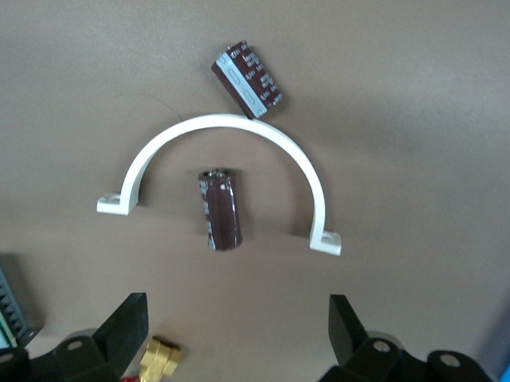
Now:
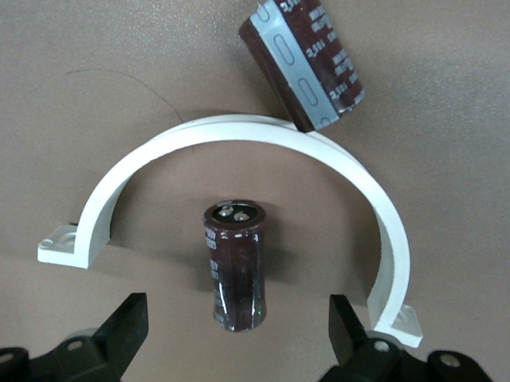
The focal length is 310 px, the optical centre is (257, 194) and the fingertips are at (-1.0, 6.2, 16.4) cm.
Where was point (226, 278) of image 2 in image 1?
[214, 215]
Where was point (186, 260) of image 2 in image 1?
[189, 213]
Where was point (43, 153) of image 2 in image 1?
[97, 147]
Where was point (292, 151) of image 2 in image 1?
[246, 131]
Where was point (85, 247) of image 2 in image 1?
[126, 200]
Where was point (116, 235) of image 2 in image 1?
[142, 199]
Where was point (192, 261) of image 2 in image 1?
[193, 213]
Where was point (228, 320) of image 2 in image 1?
[216, 243]
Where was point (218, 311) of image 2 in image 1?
[210, 238]
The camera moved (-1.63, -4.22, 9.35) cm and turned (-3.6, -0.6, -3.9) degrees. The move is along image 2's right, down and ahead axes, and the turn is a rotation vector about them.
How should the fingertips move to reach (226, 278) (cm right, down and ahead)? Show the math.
Same point in image 1: (214, 215)
Lens distortion: small
Without the rotation = (214, 215) rotated by (3.6, 0.6, 3.9) degrees = (217, 193)
Disparity in y = 193 − 278 = -85 px
Pixels from centre = 193 − 194 = -1 px
Depth = (focal length × move down − pixels from centre × move ahead) / disparity = (310 × (-4.22) − (-1) × 9.35) / (-85) = (-1308.2 − (-9.35)) / (-85) = -1298.85 / (-85) = 15.3 cm
Right of the camera = (x − centre x) × depth / focal length = (226 − 257) × 15.3 / 310 = -1.5 cm
Down from the camera = (y − centre y) × depth / focal length = (278 − 194) × 15.3 / 310 = 4.1 cm
Offset = (right, down, depth) − fingertips = (-1.5, 4.1, 15.3) − (-1.0, 6.2, 16.4) = (-0.5, -2.1, -1.1) cm
If I closed now, would that point be between the fingertips? no
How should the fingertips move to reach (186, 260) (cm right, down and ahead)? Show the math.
Same point in image 1: (189, 213)
Lens distortion: small
Without the rotation = (189, 213) rotated by (3.6, 0.6, 3.9) degrees = (192, 189)
Disparity in y = 189 − 260 = -71 px
Pixels from centre = 189 − 194 = -5 px
Depth = (focal length × move down − pixels from centre × move ahead) / disparity = (310 × (-4.22) − (-5) × 9.35) / (-71) = (-1308.2 − (-46.75)) / (-71) = -1261.45 / (-71) = 17.8 cm
Right of the camera = (x − centre x) × depth / focal length = (186 − 257) × 17.8 / 310 = -4.1 cm
Down from the camera = (y − centre y) × depth / focal length = (260 − 194) × 17.8 / 310 = 3.8 cm
Offset = (right, down, depth) − fingertips = (-4.1, 3.8, 17.8) − (-1.0, 6.2, 16.4) = (-3.1, -2.4, 1.4) cm
If I closed now, would that point be between the fingertips? no
